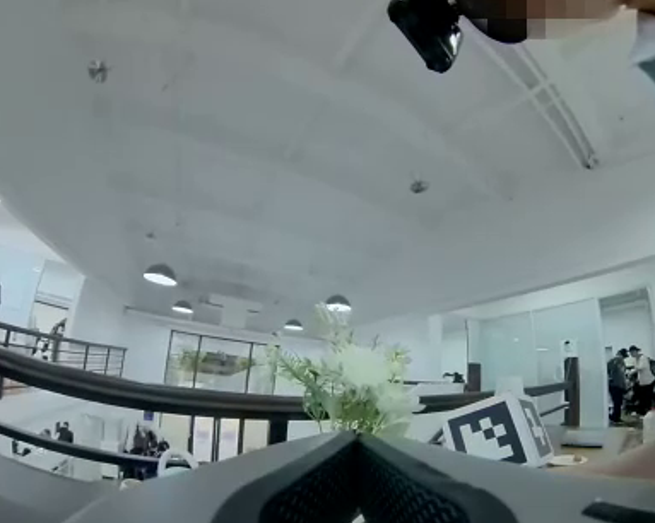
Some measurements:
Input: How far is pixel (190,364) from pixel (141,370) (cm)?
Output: 139.5
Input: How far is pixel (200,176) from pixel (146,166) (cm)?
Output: 87.0
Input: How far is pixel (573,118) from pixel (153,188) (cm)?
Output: 565.0
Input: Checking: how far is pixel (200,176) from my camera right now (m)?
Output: 3.779
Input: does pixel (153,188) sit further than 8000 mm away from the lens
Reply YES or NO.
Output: NO.
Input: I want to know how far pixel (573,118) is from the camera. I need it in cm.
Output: 174.1
